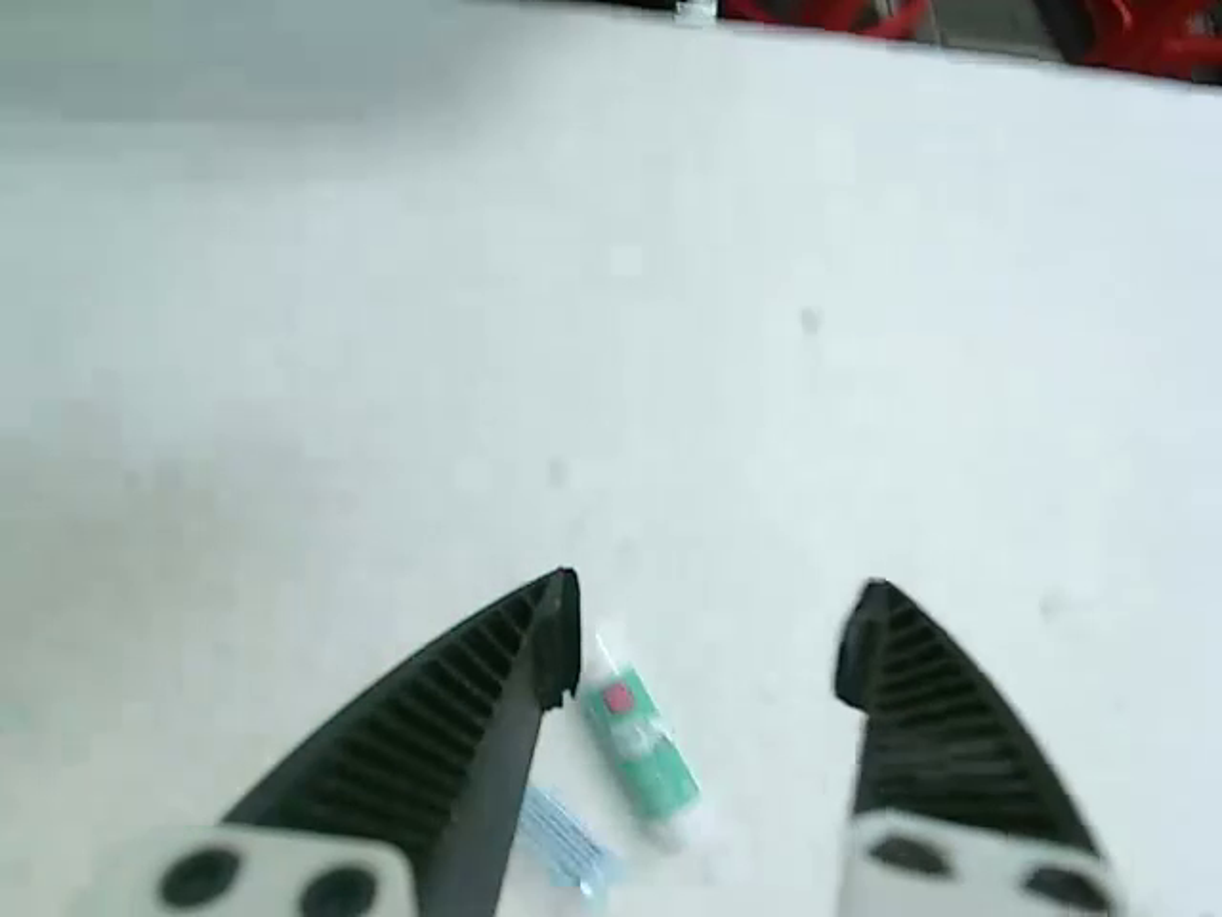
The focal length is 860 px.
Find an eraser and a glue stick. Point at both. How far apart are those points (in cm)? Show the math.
Eraser: pixel (564, 843), depth ≈ 27.1 cm
Glue stick: pixel (640, 755), depth ≈ 28.1 cm
Difference in the image plane ≈ 3.4 cm
Depth difference = 28.1 - 27.1 = 1.0 cm
Distance = √(difference in the image plane² + depth difference²) = √(3.4² + 1.0²) = 3.5 cm
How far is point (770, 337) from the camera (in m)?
0.360
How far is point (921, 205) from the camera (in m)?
0.397
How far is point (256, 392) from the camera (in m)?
0.316
